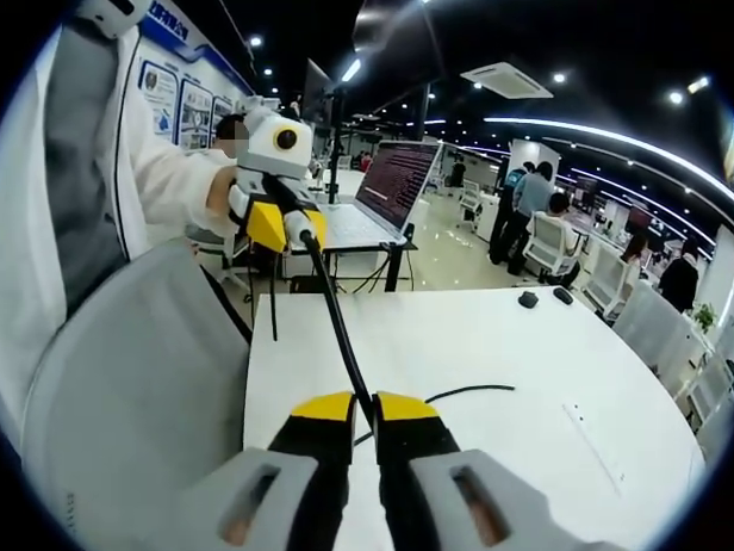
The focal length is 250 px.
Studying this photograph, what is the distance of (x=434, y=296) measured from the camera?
0.678 m

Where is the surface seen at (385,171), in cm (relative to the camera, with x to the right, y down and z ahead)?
(5.3, -30.3, 68.5)

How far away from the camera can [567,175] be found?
438.7cm

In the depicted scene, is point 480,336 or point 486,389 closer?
point 486,389

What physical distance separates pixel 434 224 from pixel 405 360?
4.383m

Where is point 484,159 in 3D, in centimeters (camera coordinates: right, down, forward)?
(281.8, -282.2, 512.6)

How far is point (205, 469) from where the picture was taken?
186mm

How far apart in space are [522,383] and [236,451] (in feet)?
1.732

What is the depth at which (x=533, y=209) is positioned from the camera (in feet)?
7.951

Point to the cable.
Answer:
[334, 315]

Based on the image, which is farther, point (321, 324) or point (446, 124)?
point (446, 124)

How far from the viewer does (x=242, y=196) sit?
0.190 meters

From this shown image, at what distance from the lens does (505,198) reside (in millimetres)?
3003

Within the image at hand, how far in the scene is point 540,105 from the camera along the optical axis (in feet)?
8.920

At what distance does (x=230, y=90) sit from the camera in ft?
8.014

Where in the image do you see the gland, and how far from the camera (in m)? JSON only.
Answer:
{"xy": [302, 236], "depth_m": 0.171}

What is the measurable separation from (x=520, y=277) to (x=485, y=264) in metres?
0.528

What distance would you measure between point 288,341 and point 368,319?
185 mm

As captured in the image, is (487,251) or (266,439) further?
(487,251)
